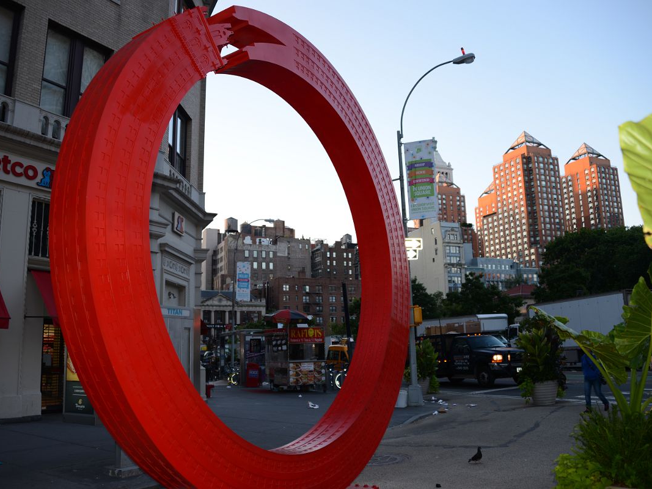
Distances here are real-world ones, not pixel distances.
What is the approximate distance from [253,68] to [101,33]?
11509 mm

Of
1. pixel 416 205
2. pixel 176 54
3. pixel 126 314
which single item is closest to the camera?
pixel 126 314

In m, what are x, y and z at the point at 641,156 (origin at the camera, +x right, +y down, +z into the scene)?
(0.94, -0.26, 1.58)

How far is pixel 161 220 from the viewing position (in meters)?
13.3

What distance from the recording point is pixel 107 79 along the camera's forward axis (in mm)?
3996

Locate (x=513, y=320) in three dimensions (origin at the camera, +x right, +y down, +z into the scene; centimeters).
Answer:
(2180, 885, 6152)

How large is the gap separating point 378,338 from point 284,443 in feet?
13.7

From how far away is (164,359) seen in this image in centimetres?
375

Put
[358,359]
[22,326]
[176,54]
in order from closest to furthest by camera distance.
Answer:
[176,54] → [358,359] → [22,326]

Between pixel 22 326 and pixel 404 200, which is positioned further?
pixel 404 200

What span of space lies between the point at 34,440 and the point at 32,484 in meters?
3.49

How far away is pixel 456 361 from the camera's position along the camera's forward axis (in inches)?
921

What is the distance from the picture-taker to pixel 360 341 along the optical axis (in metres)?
6.80

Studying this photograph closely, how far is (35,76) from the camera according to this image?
517 inches

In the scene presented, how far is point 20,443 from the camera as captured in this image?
908 centimetres

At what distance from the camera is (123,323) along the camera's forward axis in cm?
359

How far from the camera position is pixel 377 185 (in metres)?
7.30

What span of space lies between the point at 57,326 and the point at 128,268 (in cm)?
1108

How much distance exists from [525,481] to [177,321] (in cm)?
536

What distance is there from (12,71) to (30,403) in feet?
26.4

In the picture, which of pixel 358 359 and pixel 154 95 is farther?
pixel 358 359

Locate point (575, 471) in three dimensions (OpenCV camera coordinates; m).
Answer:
(2.36, 2.14, 5.00)

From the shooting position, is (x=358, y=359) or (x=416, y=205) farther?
(x=416, y=205)
